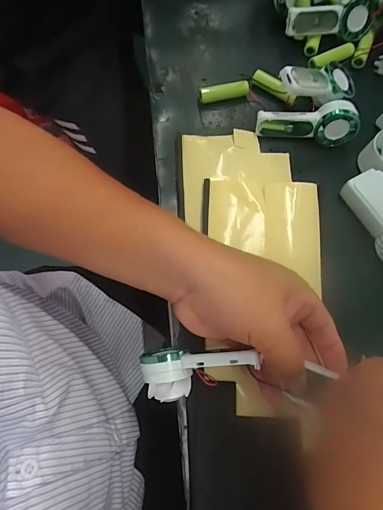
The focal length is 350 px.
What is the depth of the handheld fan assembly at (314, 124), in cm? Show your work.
Opposite edges: (256, 134), (360, 120)
Real span ≈ 10.2 cm
Span in the image = √((360 - 256)² + (134 - 120)²) = 105 px
Distance from the camera = focal length × real span / span in the image = 350 × 10.2 / 105 = 34.0 cm
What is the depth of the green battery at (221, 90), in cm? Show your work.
Opposite edges: (199, 97), (249, 87)
Real span ≈ 5.2 cm
Span in the image = √((249 - 199)² + (97 - 87)²) = 51 px
Distance from the camera = focal length × real span / span in the image = 350 × 5.2 / 51 = 35.7 cm
